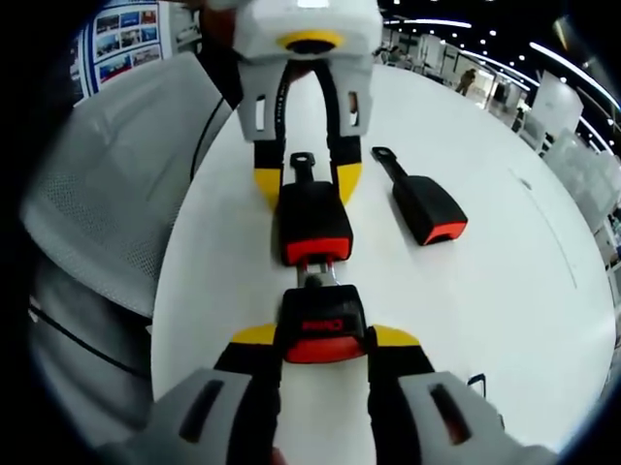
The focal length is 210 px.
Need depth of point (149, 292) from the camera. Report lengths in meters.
0.141 meters
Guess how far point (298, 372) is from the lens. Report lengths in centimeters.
11.3 centimeters
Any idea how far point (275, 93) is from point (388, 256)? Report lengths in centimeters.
15.4 centimeters
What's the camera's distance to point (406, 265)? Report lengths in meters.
0.160 meters
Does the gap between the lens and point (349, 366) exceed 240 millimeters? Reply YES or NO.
NO
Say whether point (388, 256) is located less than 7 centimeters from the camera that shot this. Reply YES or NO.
NO
